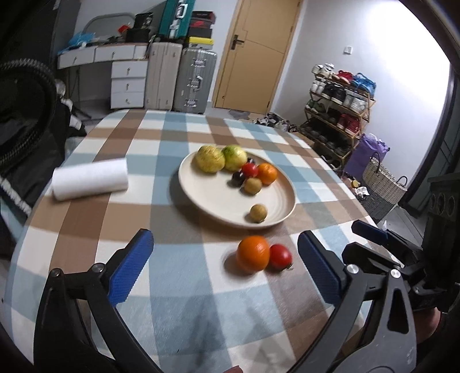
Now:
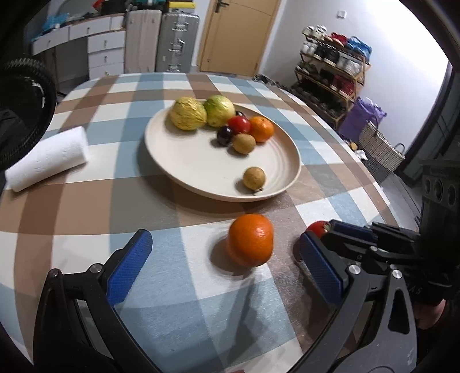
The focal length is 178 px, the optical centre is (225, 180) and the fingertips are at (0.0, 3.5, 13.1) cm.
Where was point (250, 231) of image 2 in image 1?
[253, 246]
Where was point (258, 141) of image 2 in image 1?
[264, 183]
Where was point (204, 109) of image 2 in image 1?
[223, 157]
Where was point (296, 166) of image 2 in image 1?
[292, 204]
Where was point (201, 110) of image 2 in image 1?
[220, 158]
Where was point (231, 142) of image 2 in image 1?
[243, 184]
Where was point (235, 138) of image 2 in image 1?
[246, 181]
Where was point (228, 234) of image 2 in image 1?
[237, 249]
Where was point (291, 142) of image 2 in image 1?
[290, 185]
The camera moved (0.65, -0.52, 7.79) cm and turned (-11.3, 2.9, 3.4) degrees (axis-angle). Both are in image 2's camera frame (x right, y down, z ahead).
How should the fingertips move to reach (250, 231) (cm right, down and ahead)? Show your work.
In image 1: (253, 246)
Lens distortion: too large to triangulate
Depth ~ 14.1 cm
Right of the camera = (x - centre x) * depth / focal length = (250 - 225) * 14.1 / 178 = 2.0 cm
Down from the camera = (y - centre y) * depth / focal length = (231 - 180) * 14.1 / 178 = 4.0 cm
Offset = (right, down, depth) - fingertips = (2.0, 4.0, 14.1) - (0.0, 3.5, 13.1) = (2.0, 0.5, 1.0) cm
Between the fingers? maybe
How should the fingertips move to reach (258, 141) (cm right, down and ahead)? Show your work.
In image 1: (264, 183)
Lens distortion: small
Corrected for the turn = (264, 183) rotated by (11.3, -2.9, -3.4) degrees = (254, 146)
Parallax in y = 146 - 141 = 5 px, too small to triangulate
Depth ~ 29.2 cm
Right of the camera ~ 5.6 cm
Down from the camera ~ -6.8 cm
Offset = (right, down, depth) - fingertips = (5.6, -6.8, 29.2) - (0.0, 3.5, 13.1) = (5.6, -10.3, 16.1) cm
Between the fingers? no
